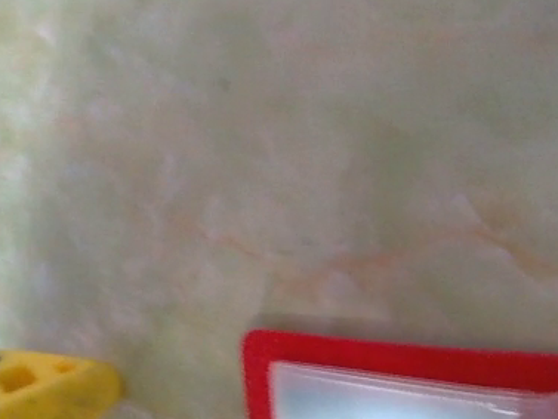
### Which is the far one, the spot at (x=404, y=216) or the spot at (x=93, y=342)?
The spot at (x=93, y=342) is further.

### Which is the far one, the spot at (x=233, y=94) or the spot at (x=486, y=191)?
The spot at (x=233, y=94) is further.

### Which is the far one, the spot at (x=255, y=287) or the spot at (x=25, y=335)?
The spot at (x=25, y=335) is further.

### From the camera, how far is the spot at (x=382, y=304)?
It's roughly 12.2 centimeters from the lens.

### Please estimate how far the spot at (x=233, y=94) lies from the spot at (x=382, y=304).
About 6.1 centimeters apart.

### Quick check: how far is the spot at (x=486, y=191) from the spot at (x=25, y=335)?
I get 18.6 centimeters.

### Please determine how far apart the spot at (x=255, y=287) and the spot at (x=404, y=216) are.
It comes to 4.5 centimeters.

